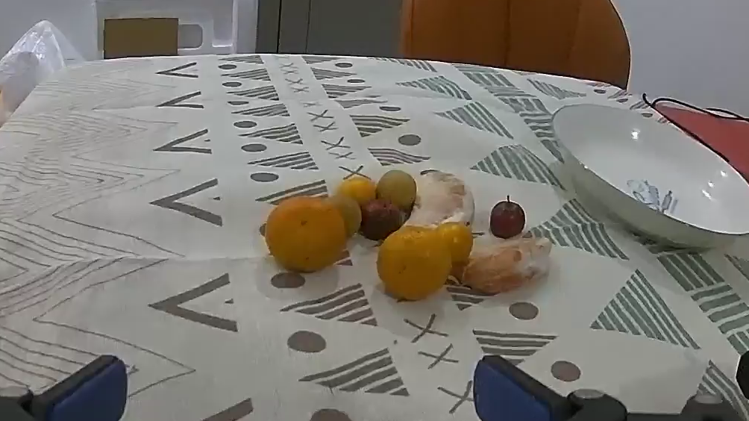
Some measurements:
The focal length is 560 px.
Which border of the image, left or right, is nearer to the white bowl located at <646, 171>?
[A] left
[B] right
B
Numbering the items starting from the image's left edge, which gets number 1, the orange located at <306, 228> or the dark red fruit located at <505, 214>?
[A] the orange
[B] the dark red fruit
A
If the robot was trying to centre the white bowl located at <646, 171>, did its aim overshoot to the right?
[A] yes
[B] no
B
